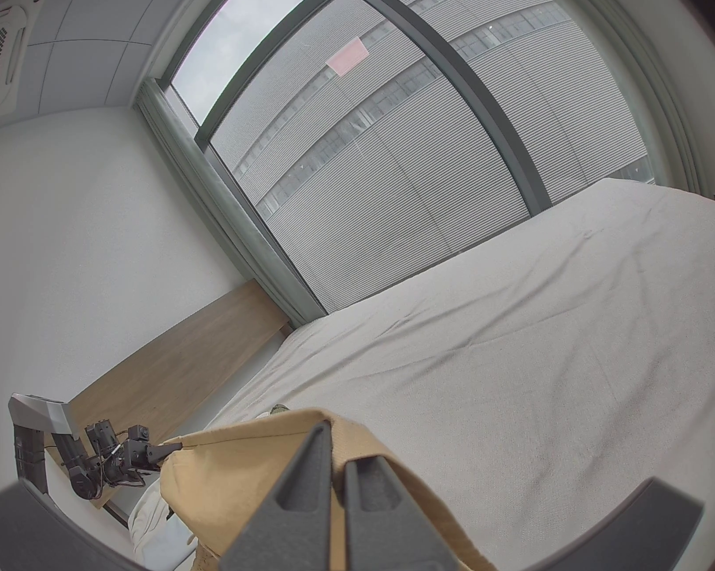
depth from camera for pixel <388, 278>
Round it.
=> Roughly 137 centimeters.
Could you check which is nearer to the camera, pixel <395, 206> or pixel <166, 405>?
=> Pixel <166, 405>, I think.
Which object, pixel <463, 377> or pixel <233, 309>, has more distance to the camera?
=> Pixel <233, 309> lies farther out.
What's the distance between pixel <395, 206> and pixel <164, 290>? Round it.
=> About 137 centimeters apart.
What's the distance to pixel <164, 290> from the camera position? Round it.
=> Somewhere near 101 centimeters.
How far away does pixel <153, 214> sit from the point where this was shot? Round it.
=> Somewhere near 111 centimeters.
